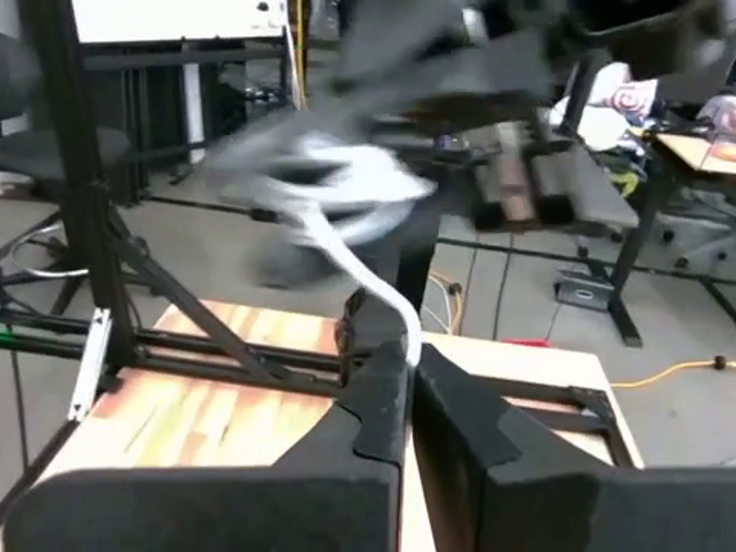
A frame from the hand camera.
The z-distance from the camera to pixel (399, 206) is 13.4 cm.
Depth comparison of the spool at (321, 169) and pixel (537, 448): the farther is the spool at (321, 169).
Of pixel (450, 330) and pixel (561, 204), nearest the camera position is pixel (561, 204).
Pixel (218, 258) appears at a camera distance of 247.6 cm.
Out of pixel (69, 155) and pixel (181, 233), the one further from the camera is pixel (181, 233).
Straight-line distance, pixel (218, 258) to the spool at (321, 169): 246.7 cm.
